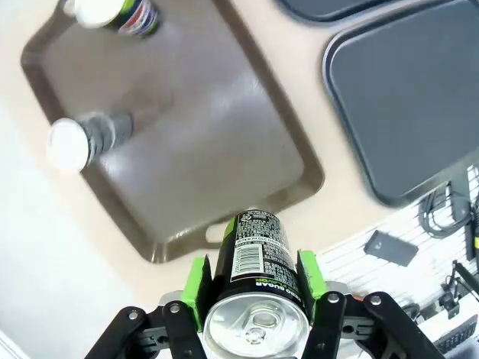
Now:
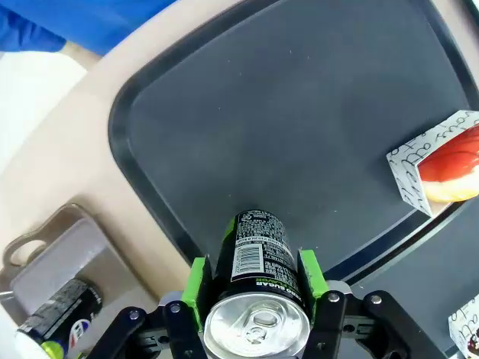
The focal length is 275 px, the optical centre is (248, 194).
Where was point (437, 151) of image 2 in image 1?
out of view
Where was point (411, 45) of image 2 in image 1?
out of view
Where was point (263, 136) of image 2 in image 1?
out of view
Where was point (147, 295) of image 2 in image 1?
[211, 9]
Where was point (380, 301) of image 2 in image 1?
on the gripper
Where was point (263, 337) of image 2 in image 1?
moved
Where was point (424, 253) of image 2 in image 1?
[434, 22]
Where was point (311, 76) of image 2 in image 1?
out of view
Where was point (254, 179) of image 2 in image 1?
out of view
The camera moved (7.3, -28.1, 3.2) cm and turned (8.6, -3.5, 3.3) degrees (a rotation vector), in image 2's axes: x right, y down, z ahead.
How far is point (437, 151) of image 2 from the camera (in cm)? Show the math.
Match in image 1: out of view, so can't triangulate
Estimated depth ≈ 17.4 cm
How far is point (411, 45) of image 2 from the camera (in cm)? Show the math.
Match in image 1: out of view, so can't triangulate
Estimated depth ≈ 20.1 cm
